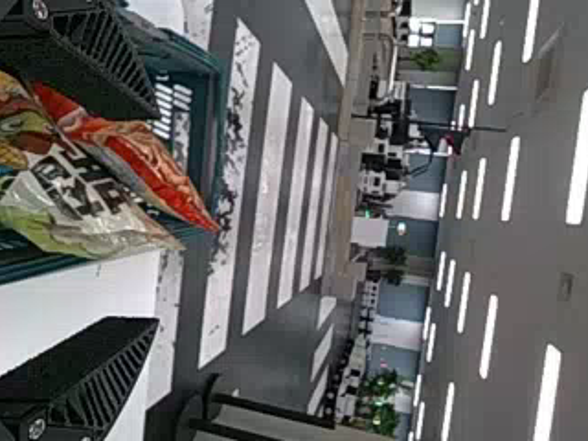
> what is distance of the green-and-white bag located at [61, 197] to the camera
Depth: 0.9 ft.
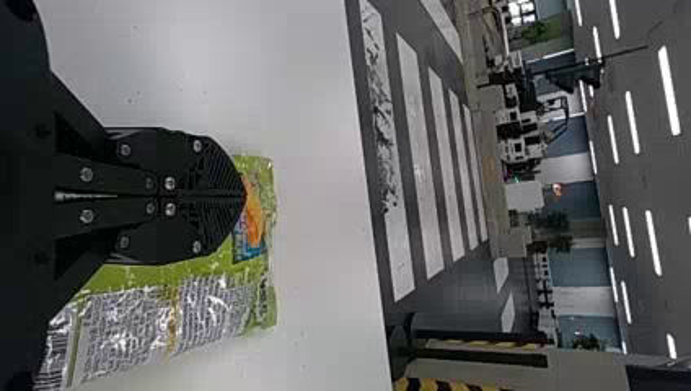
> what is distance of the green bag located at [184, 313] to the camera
Depth: 0.8 ft.
